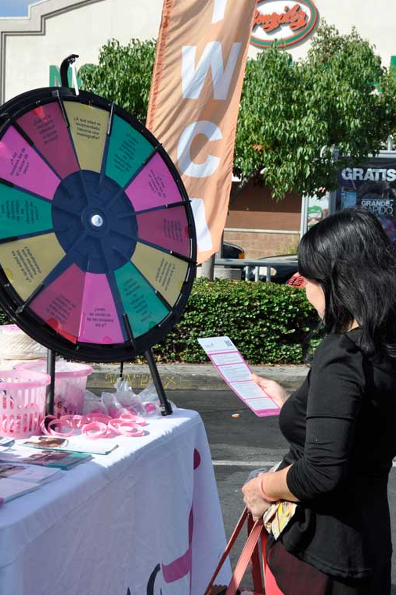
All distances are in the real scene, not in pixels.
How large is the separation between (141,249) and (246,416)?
14.2ft

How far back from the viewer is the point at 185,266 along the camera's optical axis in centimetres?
260

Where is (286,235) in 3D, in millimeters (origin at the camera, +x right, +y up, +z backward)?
(3881, 2725, -29283)

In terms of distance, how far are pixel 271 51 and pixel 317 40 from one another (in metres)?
4.13

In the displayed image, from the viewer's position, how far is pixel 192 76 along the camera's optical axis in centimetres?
446

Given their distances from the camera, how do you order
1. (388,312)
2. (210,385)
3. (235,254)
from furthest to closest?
(235,254)
(210,385)
(388,312)

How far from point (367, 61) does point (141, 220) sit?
445 inches

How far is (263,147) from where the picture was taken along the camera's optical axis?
39.3ft

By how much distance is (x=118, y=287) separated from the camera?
2.28 meters

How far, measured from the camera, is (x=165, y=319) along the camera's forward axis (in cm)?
245

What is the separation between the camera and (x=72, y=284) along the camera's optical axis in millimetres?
2109

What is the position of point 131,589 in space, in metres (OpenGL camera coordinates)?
(-0.20, -0.86, -1.97)

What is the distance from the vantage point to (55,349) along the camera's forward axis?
6.65 ft

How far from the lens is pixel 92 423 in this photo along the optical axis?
84.8 inches

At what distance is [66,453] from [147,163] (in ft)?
3.66

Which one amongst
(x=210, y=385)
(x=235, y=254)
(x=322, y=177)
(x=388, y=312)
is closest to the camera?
(x=388, y=312)

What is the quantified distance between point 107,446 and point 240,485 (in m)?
2.68

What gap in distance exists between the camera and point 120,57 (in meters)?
13.3

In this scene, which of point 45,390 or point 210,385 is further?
point 210,385

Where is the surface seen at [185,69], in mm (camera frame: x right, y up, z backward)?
(-82, 1533, -4471)

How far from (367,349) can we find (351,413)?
0.16m

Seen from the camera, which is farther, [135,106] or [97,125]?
[135,106]

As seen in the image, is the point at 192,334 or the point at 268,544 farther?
the point at 192,334
